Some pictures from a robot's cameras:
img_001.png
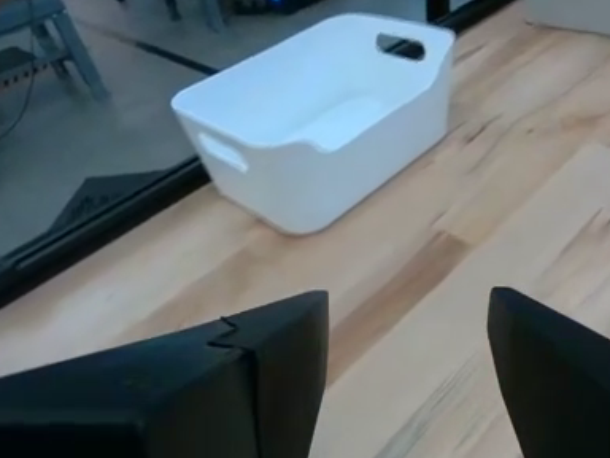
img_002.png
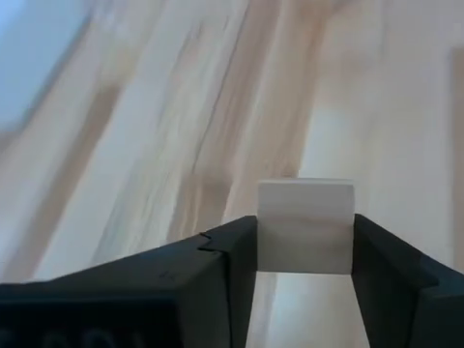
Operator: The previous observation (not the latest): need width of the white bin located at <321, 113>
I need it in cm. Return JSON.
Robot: {"answer_cm": 21.2}
